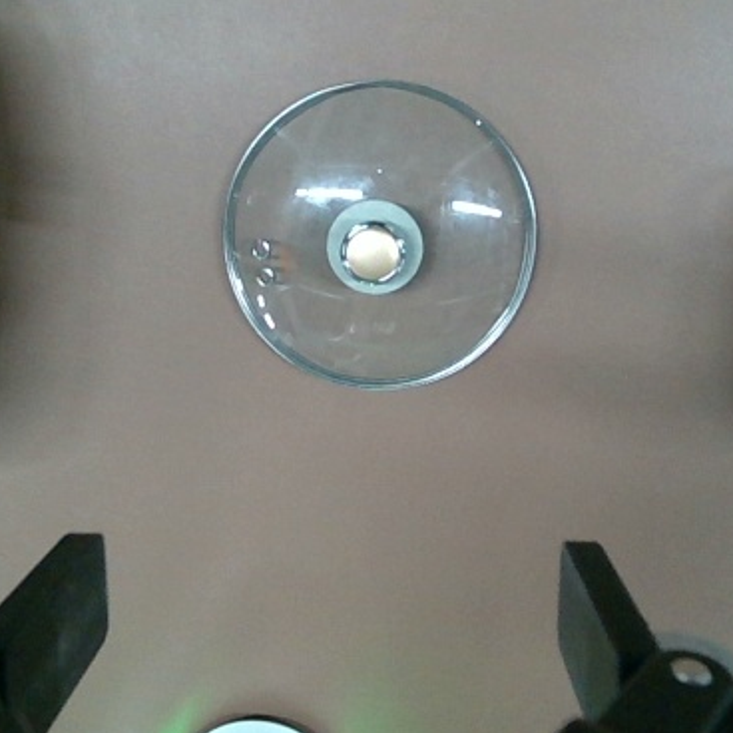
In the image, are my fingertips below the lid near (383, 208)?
Yes
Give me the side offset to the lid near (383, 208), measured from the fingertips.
1 cm to the right
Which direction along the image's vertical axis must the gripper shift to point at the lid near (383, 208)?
Up
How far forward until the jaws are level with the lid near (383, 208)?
41 cm
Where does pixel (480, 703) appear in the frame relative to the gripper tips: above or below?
Below
